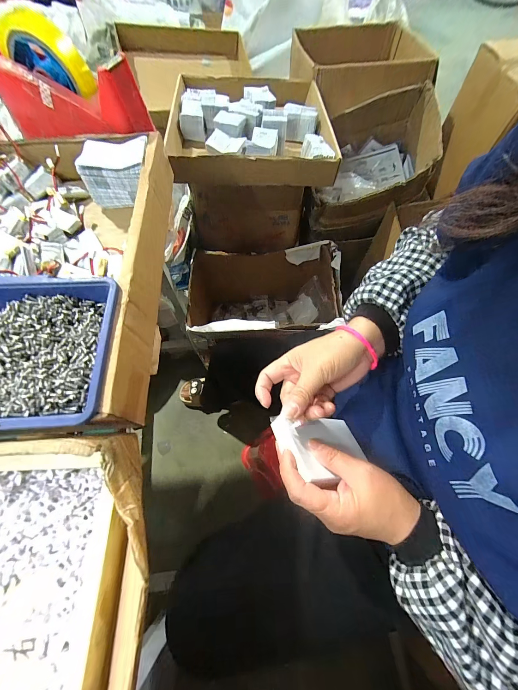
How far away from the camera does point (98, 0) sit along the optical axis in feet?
3.34

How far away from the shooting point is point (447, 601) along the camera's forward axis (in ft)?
0.62

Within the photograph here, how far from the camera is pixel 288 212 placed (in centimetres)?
75.1

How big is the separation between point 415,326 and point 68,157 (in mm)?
449

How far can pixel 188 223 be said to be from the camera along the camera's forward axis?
2.507ft

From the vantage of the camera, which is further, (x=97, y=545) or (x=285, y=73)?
(x=285, y=73)

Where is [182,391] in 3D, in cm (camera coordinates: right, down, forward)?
(-27.5, 16.8, 96.7)

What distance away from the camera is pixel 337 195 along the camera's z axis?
79.8cm

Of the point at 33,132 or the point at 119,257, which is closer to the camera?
the point at 119,257

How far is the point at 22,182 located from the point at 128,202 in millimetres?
129

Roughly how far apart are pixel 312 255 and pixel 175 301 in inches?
17.44

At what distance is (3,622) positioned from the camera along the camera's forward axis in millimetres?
174

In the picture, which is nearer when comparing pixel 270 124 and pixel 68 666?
pixel 68 666

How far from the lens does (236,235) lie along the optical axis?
80.9cm

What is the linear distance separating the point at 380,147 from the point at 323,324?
1.969 ft

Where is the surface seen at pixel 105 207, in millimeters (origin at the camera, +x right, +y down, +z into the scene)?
(-195, -174, 342)

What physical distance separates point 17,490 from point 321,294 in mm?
810

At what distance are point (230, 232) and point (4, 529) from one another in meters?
0.76

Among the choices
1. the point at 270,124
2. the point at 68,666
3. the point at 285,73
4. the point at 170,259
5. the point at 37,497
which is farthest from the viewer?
the point at 285,73

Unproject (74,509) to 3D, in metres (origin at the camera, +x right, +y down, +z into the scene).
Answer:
(-0.133, 0.119, 0.194)

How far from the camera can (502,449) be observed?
0.547 ft

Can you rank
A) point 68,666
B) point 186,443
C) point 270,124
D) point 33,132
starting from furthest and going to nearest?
1. point 186,443
2. point 270,124
3. point 33,132
4. point 68,666

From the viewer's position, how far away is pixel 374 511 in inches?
8.70
